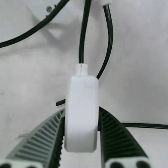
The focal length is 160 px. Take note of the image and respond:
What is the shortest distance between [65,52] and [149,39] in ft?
0.260

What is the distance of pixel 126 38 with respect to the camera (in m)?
0.149

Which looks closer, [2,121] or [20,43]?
[20,43]

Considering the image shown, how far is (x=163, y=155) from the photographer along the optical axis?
191mm

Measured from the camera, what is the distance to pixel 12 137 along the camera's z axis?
7.51 inches

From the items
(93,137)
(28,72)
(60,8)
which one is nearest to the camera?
(93,137)

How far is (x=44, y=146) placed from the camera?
0.086 metres

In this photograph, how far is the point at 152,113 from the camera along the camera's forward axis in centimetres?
17.3

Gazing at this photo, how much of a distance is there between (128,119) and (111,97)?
0.105 ft

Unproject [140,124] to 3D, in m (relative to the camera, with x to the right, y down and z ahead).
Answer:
(0.062, 0.044, 0.176)

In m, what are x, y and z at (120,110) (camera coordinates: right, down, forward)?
(0.039, 0.028, 0.173)

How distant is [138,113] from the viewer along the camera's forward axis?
174mm

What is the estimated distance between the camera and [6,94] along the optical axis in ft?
0.565

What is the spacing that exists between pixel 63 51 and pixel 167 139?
15.0 cm

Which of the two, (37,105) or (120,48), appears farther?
(37,105)

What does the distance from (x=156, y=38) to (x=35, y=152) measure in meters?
0.137

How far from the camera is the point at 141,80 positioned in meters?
0.162

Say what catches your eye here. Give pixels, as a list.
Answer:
- white cord-end block [81, 91]
- black cord [81, 38]
